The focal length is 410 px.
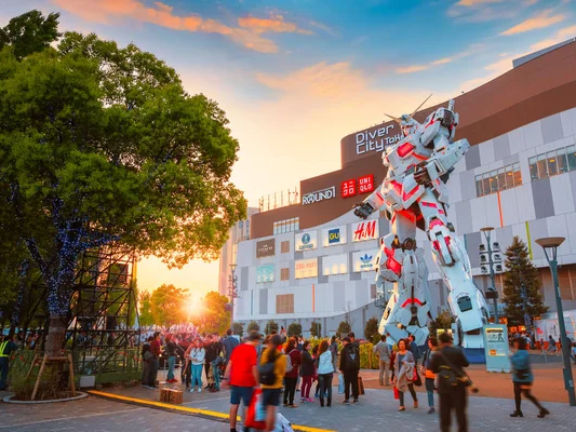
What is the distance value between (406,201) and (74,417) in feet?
45.0

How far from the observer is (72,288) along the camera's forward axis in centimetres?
1456

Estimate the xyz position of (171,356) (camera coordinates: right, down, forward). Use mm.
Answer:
(-4621, 5592, 16587)

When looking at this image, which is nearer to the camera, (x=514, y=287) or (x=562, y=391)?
(x=562, y=391)

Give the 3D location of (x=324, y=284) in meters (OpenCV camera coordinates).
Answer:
(5.83, 10.85, 65.49)

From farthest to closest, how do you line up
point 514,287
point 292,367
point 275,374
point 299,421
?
point 514,287 → point 292,367 → point 299,421 → point 275,374

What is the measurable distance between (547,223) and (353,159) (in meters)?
31.8

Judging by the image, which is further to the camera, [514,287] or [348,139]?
[348,139]

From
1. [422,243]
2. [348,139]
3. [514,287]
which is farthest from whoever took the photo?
[348,139]

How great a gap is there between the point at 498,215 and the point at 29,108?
4485 centimetres

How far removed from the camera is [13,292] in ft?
75.1

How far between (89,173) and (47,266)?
4416 mm

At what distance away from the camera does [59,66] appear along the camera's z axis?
1204 centimetres

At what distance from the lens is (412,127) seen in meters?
18.6

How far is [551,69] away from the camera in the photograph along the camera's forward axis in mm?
42568

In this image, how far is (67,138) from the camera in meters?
12.8

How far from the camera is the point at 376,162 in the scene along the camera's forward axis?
61502mm

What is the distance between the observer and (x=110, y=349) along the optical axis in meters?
16.2

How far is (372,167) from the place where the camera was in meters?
62.2

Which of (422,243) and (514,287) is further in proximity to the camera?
(422,243)

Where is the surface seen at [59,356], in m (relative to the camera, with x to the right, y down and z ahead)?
(-6.85, 4.24, 12.66)

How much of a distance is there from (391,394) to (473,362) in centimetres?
996

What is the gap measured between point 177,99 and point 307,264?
56782 millimetres
